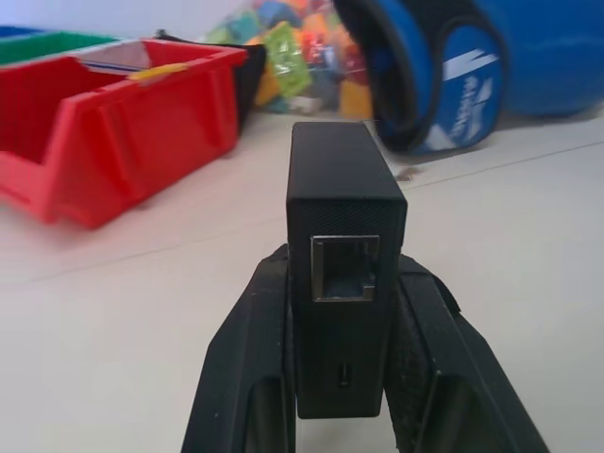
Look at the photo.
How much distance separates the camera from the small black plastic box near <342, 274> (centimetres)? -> 6.8 centimetres
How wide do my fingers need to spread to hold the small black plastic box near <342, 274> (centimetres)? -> 1.9 centimetres
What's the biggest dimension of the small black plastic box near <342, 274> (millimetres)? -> 71 millimetres
